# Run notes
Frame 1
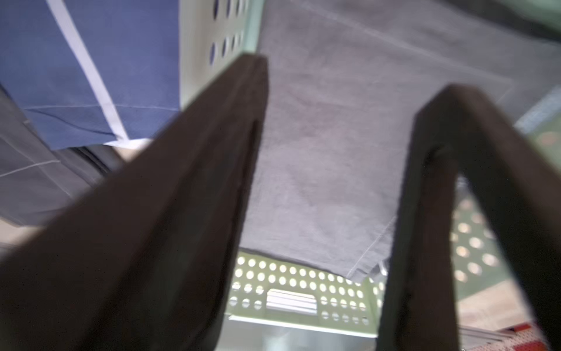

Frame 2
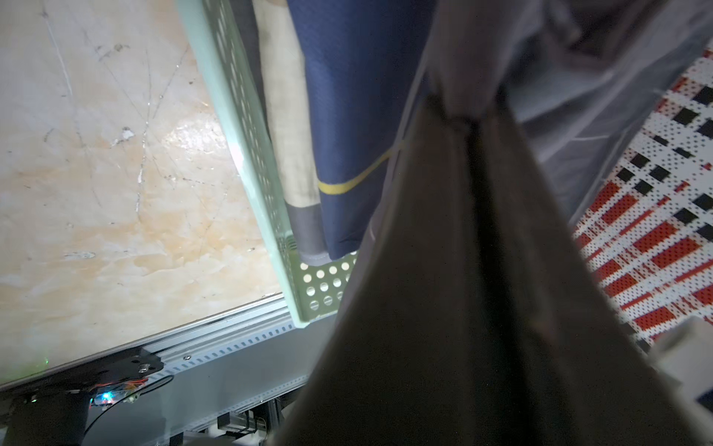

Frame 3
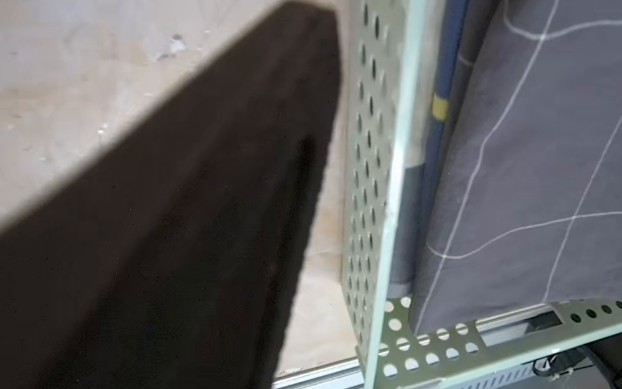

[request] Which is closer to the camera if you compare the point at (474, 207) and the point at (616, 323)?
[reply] The point at (474, 207).
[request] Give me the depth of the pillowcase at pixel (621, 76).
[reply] 19.3 cm.
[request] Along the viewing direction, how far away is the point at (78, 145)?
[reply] 21.8 cm.
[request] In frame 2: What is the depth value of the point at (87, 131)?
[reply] 14.6 cm.
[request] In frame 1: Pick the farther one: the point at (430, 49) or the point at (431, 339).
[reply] The point at (430, 49).
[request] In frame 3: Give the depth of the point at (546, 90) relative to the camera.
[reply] 19.2 cm.
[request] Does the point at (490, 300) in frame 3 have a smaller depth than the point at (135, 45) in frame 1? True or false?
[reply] False.
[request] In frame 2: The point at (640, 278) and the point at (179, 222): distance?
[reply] 63.7 cm.
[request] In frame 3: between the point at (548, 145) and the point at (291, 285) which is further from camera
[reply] The point at (548, 145).
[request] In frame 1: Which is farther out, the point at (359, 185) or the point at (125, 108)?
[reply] The point at (359, 185).
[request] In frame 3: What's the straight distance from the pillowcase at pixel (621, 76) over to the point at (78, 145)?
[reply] 26.3 cm.
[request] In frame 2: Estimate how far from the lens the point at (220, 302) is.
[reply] 27.6 cm.
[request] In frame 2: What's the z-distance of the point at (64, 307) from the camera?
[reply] 21.8 cm.
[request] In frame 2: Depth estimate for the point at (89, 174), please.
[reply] 15.3 cm.
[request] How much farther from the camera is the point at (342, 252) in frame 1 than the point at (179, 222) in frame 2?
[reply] 4.8 cm.
